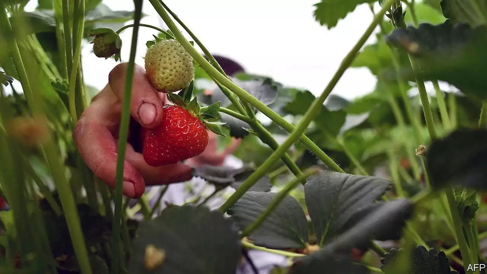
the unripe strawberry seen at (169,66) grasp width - 27 mm
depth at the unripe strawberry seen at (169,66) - 300 mm
